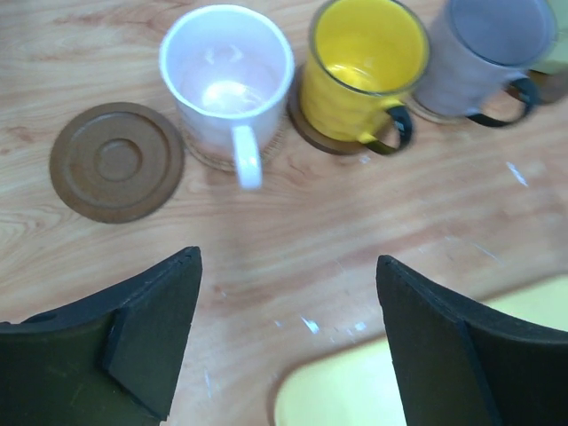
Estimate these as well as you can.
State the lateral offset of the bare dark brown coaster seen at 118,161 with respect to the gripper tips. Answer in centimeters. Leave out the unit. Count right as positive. -15.1
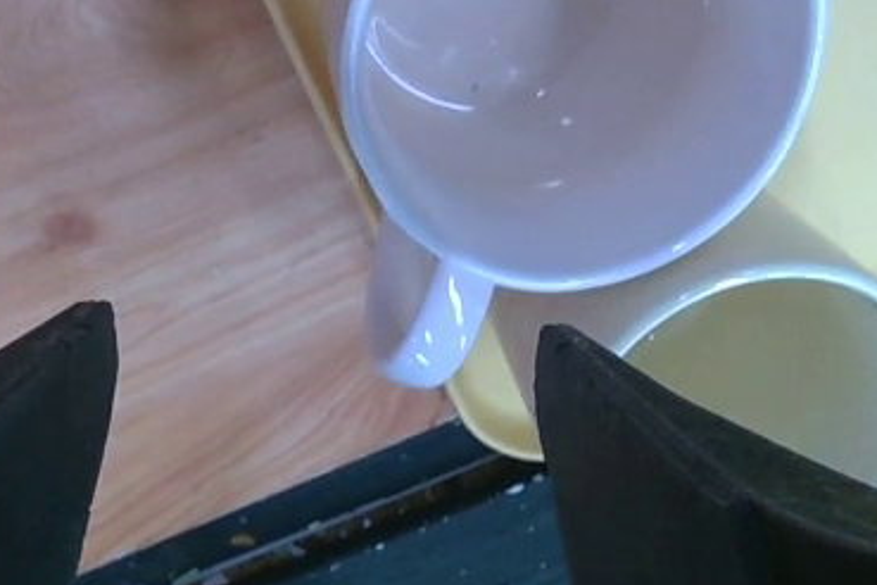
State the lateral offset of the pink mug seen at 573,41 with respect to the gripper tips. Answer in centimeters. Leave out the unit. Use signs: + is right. 6.4
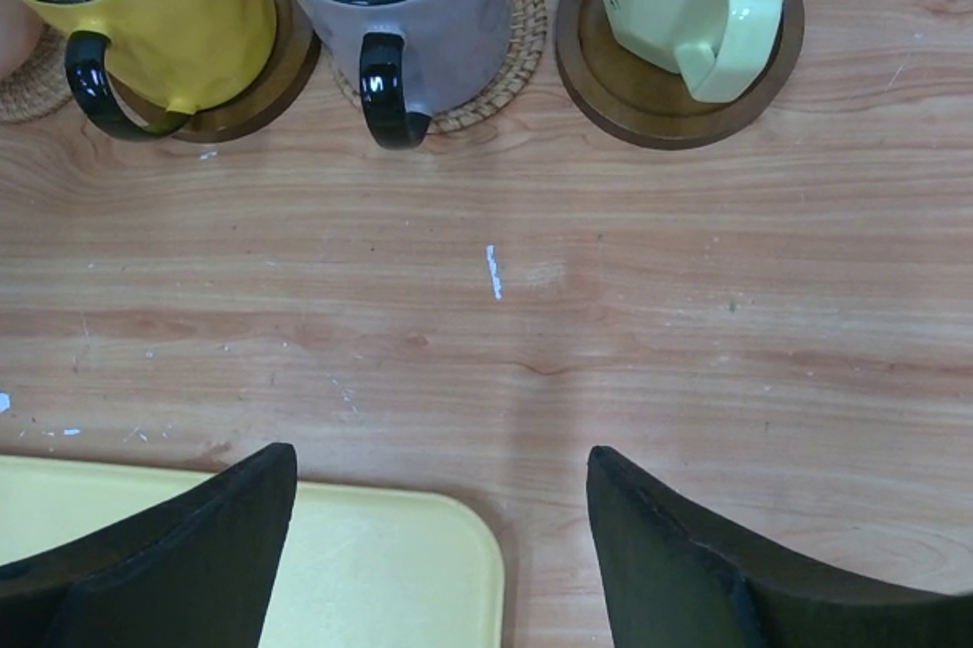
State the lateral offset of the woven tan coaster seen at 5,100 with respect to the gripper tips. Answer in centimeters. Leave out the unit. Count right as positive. -23.1
